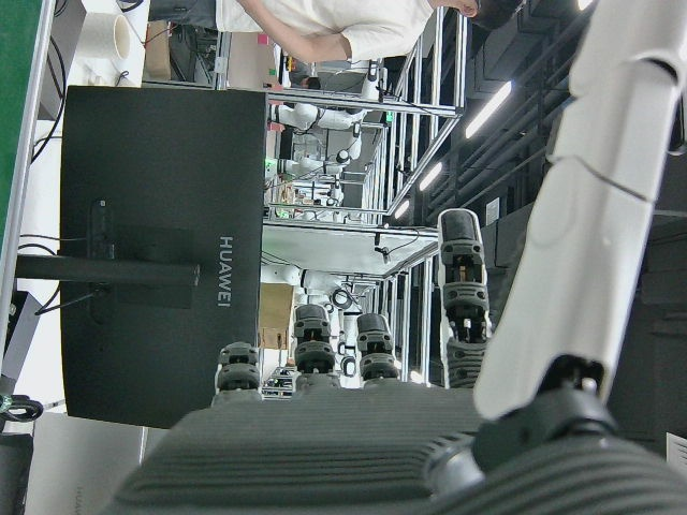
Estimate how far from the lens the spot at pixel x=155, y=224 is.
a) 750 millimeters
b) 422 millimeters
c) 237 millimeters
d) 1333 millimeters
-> a
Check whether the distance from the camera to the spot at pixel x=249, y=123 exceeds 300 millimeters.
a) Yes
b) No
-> a
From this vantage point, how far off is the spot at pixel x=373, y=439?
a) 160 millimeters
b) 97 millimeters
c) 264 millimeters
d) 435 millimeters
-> b
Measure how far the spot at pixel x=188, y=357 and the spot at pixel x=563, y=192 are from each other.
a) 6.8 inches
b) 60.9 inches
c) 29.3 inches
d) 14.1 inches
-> c
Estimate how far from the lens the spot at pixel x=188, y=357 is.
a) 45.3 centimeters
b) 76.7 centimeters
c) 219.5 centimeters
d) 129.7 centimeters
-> b
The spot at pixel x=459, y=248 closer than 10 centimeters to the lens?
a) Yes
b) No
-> b
